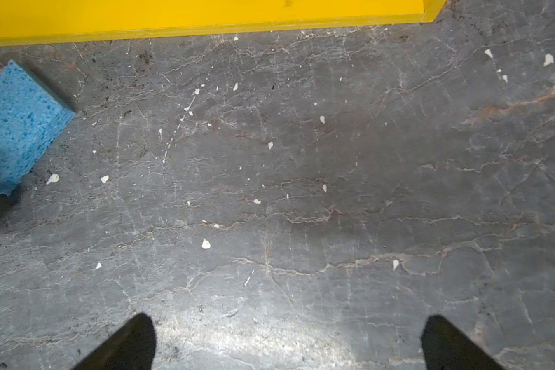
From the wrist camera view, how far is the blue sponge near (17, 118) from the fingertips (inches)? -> 12.3 inches.
